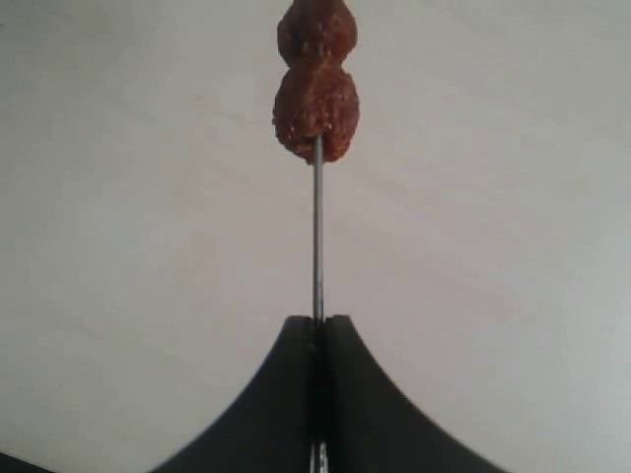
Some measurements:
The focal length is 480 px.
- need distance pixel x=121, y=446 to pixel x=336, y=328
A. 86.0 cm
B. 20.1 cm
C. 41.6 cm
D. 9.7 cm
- B. 20.1 cm
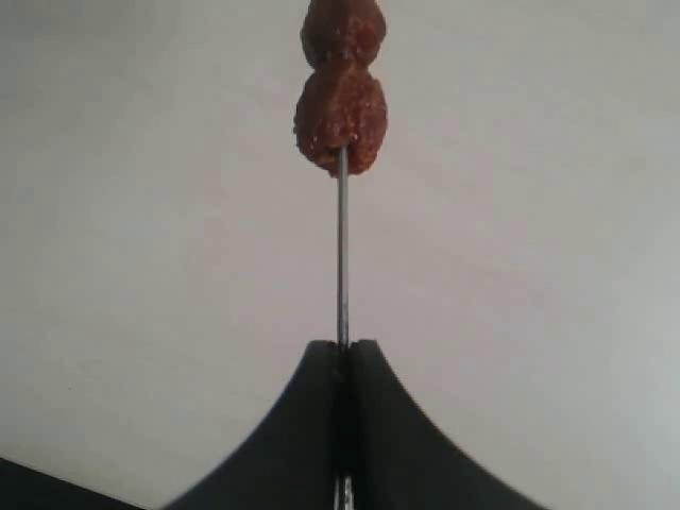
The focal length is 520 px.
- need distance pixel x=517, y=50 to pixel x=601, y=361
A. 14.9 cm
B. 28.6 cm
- A. 14.9 cm
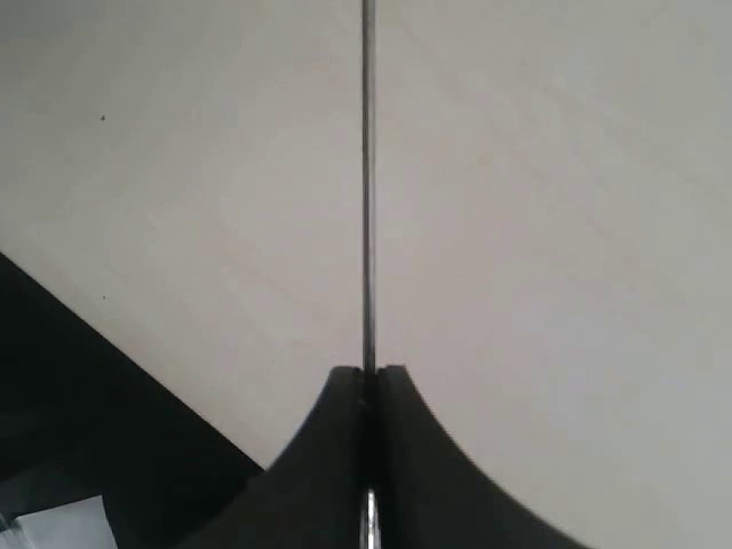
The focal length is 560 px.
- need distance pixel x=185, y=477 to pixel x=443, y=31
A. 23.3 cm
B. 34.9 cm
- A. 23.3 cm
